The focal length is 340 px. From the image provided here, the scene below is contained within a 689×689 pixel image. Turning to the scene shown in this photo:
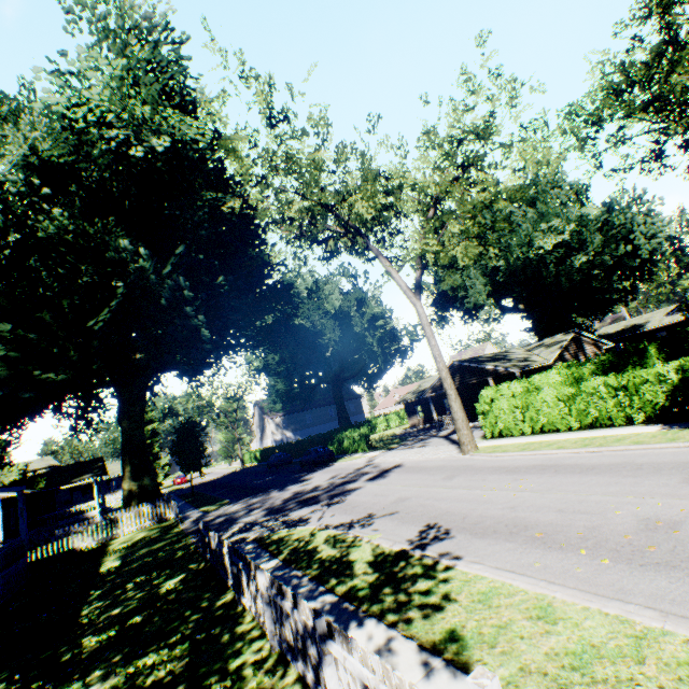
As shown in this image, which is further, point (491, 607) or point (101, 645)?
point (101, 645)

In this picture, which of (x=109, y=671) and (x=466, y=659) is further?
(x=109, y=671)

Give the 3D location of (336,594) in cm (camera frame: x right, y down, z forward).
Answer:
(-17, 517, 712)

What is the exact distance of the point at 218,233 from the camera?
1048 inches

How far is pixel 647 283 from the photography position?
260 feet

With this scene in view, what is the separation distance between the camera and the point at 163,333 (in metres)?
17.9

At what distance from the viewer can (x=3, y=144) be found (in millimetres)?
20375

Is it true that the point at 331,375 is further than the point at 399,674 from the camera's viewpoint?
Yes

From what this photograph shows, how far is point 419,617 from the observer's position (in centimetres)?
564

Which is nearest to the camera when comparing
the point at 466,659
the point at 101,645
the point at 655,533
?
the point at 466,659

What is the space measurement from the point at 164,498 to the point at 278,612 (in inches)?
958

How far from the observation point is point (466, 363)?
2973 centimetres

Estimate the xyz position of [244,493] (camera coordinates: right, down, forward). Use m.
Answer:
(-7.71, 11.54, 26.67)

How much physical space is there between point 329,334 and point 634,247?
112ft

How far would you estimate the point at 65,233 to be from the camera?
1664 cm

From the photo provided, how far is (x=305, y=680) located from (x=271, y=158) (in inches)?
796

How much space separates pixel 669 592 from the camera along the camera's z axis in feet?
16.0

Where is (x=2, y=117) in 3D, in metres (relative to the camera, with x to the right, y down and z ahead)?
(-21.27, -14.10, 21.44)

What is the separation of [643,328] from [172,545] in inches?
2357

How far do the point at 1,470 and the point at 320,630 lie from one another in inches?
1567

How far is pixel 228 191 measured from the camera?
28609mm

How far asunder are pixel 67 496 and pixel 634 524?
7019 cm

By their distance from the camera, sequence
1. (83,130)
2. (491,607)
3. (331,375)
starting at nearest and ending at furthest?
1. (491,607)
2. (83,130)
3. (331,375)
